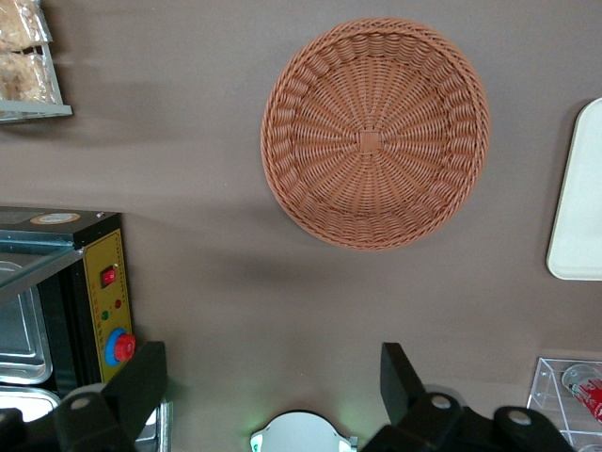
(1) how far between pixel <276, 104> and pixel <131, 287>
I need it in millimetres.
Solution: 396 mm.
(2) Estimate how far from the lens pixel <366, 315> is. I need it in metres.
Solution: 0.61 m.
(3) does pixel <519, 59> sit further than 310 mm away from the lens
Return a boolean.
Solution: True
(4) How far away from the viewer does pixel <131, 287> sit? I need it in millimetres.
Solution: 619 mm.
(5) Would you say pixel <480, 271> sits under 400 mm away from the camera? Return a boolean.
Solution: False
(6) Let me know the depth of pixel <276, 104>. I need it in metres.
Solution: 0.47 m.
